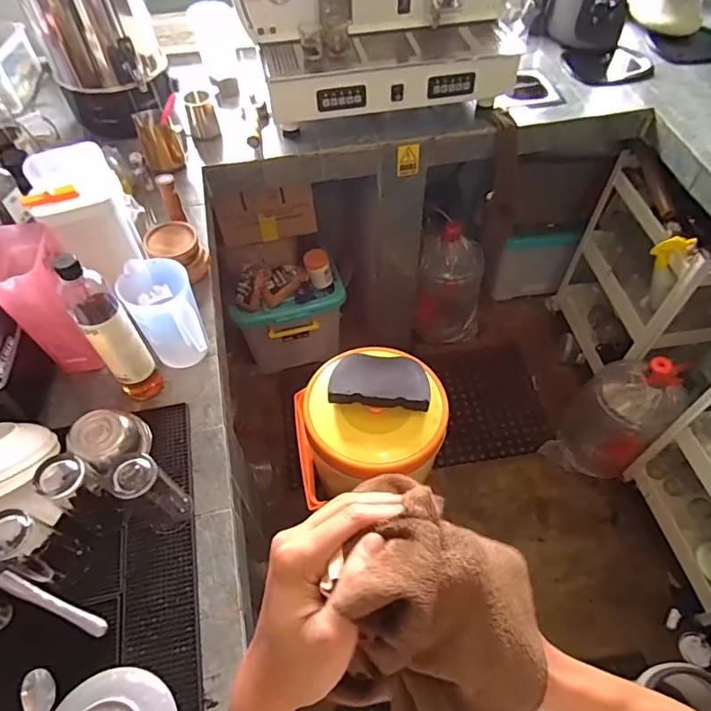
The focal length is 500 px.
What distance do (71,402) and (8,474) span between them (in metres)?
0.221

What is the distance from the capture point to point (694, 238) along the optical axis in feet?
4.713

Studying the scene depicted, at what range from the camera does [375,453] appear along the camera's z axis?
3.212ft

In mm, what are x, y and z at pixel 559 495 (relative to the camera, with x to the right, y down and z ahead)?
(769, 537, 1799)

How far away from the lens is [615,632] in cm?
149.3

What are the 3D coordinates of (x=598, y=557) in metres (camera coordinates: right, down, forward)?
(0.859, 0.719, 1.662)

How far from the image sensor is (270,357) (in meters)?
2.098

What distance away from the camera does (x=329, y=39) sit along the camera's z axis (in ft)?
4.233

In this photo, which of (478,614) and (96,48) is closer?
(478,614)

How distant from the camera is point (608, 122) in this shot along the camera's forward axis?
1646mm

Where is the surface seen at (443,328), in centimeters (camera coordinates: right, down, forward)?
(37.8, -10.3, 215.3)

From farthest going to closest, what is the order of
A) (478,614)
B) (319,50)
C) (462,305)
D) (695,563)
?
(462,305) → (695,563) → (319,50) → (478,614)

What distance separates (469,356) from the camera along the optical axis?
7.152 ft

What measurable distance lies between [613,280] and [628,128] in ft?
1.604

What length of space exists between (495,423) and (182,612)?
1.574m

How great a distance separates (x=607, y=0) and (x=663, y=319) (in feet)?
3.157

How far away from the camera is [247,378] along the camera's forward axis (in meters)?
2.060

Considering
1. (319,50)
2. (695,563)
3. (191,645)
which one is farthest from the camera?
(695,563)

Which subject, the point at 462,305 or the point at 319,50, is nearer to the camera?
the point at 319,50

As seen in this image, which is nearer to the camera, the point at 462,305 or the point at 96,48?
the point at 96,48

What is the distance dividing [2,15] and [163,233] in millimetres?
1130

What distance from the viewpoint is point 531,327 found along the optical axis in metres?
2.283

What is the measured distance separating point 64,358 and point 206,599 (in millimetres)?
499
